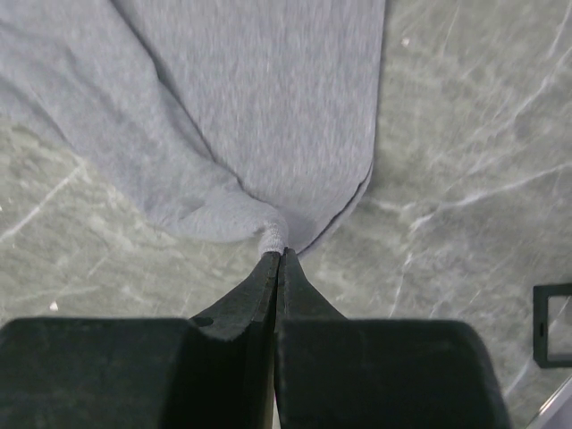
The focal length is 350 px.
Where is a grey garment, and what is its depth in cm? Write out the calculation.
Position in the image: (120, 80)
Endpoints: (29, 126), (374, 126)
Size in pixels = 374 − 29 = 345 px
Real size ≈ 29.4 cm
Depth = focal length × real size / size in pixels = 350 × 29.4 / 345 = 29.8 cm
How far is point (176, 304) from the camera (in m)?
0.322
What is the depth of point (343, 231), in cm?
29.2
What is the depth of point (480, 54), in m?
0.256
